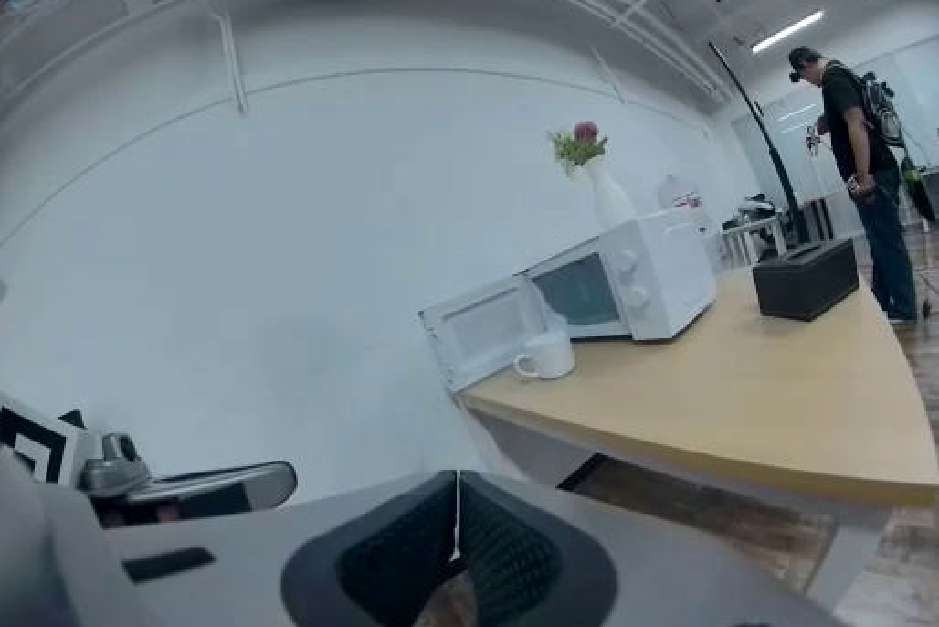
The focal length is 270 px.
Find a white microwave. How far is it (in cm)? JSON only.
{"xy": [642, 280], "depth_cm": 47.9}
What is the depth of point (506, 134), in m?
1.189
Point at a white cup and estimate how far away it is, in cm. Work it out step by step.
Position in the image: (552, 355)
Endpoints: (513, 364), (570, 350)
Span in the image = sqrt((570 - 513)**2 + (364 - 350)**2) = 59 px
Physical span ~ 13.0 cm
Distance = focal length * physical span / span in the image = 270 * 13.0 / 59 = 59.5 cm
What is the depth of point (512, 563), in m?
0.064
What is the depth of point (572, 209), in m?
1.305
